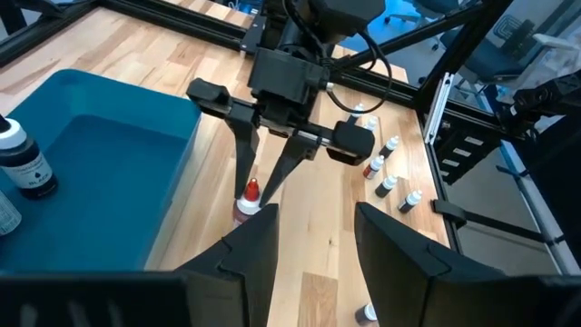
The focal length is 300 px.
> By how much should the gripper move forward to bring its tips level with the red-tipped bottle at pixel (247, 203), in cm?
15.8
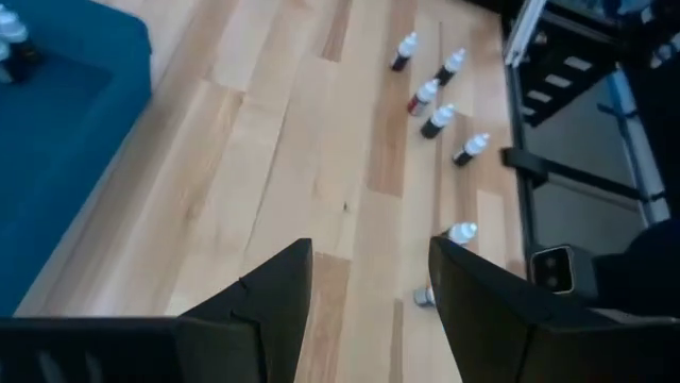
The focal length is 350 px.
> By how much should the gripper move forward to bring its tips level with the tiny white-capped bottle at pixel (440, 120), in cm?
27.4
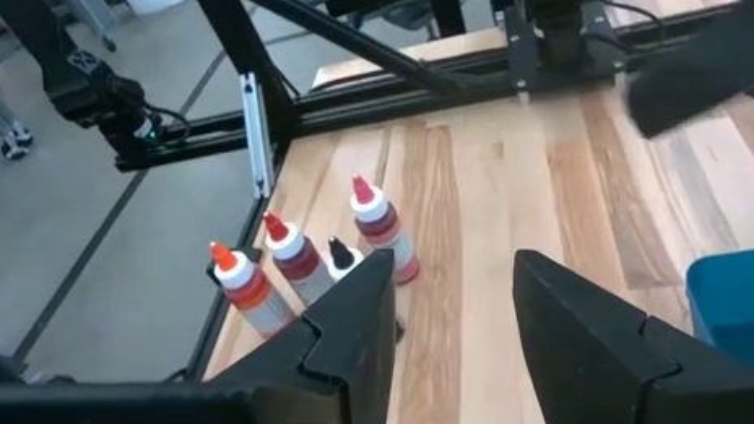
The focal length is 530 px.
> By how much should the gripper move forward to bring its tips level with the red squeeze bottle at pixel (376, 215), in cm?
28.9
